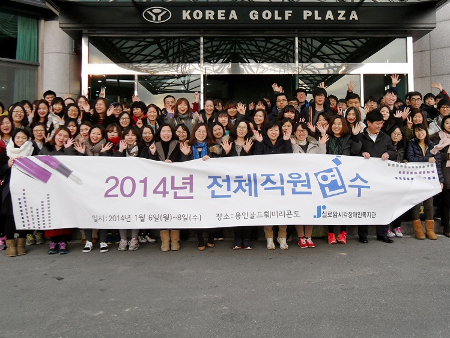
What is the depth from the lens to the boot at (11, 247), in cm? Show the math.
Edge pixels: (10, 239), (12, 257)
Actual size parallel to the image plane: about 21.9 cm
Size in the image = sqrt((12 - 10)^2 + (257 - 239)^2) = 18 px
Focal length: about 490 px
Distance from the camera = focal length * actual size / size in the image = 490 * 21.9 / 18 = 596.2 cm
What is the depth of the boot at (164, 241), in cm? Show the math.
Edge pixels: (164, 229), (166, 251)
Actual size parallel to the image plane: about 27.6 cm
Size in the image = sqrt((166 - 164)^2 + (251 - 229)^2) = 22 px
Distance from the camera = focal length * actual size / size in the image = 490 * 27.6 / 22 = 614.7 cm
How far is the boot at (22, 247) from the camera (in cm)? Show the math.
Edge pixels: (20, 237), (21, 255)
Actual size parallel to the image plane: about 22.6 cm
Size in the image = sqrt((21 - 20)^2 + (255 - 237)^2) = 18 px
Distance from the camera = focal length * actual size / size in the image = 490 * 22.6 / 18 = 615.2 cm
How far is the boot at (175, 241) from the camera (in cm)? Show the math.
Edge pixels: (175, 229), (175, 250)
Actual size parallel to the image plane: about 26.7 cm
Size in the image = 250 - 229 = 21 px
Distance from the camera = focal length * actual size / size in the image = 490 * 26.7 / 21 = 623.0 cm
